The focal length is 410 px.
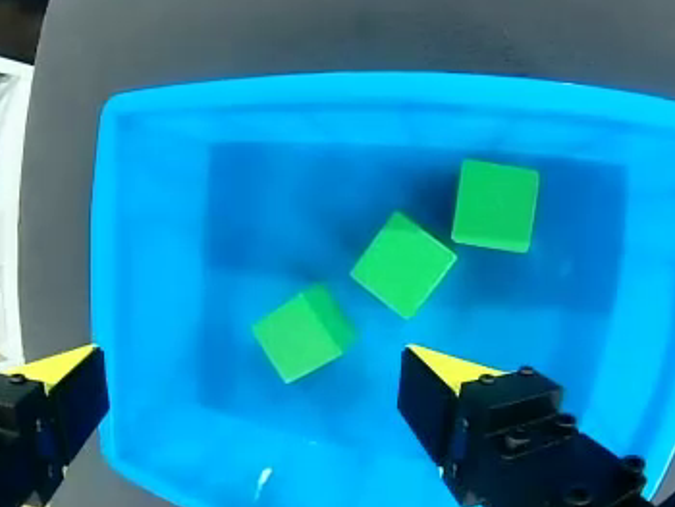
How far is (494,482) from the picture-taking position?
6.6cm

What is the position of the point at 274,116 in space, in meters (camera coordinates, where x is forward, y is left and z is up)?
(0.141, 0.022, 0.050)

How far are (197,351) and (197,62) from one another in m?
0.162

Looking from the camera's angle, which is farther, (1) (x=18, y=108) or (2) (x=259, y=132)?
(1) (x=18, y=108)

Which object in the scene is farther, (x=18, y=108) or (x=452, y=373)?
(x=18, y=108)

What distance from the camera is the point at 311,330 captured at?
160mm

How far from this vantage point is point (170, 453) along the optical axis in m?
0.174

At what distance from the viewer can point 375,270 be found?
0.493 feet

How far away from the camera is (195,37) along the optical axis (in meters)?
0.202

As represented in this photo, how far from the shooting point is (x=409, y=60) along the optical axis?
0.175 metres

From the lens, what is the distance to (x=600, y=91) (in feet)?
0.325

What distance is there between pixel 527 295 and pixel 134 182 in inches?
6.90

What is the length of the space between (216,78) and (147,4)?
8.9 centimetres

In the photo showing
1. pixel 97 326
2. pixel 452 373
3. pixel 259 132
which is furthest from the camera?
pixel 259 132

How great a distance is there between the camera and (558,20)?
0.502 feet

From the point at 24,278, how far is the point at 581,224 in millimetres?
376

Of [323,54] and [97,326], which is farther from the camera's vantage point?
[323,54]

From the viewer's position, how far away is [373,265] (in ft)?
0.494

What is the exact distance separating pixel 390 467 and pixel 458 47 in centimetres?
20.5

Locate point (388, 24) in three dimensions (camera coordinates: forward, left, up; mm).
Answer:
(175, -29, 110)

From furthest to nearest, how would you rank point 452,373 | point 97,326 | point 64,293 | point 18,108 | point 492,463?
1. point 18,108
2. point 64,293
3. point 97,326
4. point 452,373
5. point 492,463

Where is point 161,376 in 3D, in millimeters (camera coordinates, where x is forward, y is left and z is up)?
(178, 82, -62)
